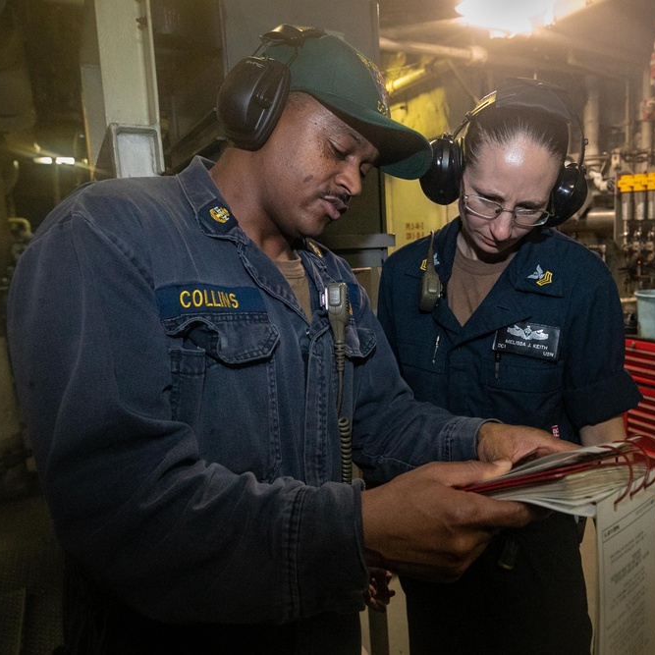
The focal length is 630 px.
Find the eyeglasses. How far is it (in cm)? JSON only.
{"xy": [497, 210], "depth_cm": 104.0}
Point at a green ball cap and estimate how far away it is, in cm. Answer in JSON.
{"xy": [355, 99], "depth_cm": 77.0}
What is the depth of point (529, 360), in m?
1.062
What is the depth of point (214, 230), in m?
0.751
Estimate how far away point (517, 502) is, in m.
0.620
